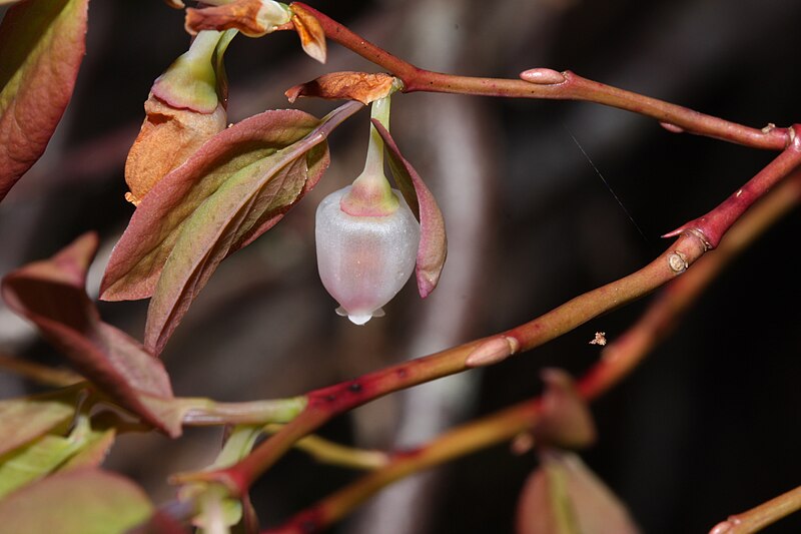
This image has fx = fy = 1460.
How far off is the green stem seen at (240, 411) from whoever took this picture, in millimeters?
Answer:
Approximately 67 mm
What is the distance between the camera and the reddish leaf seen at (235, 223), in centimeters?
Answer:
Approximately 7 cm
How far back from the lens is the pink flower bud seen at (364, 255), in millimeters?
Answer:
Approximately 71 mm
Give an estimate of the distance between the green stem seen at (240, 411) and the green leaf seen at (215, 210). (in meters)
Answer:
Approximately 0.01 m
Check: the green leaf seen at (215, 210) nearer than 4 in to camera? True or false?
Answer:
True
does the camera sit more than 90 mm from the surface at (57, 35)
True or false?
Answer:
False
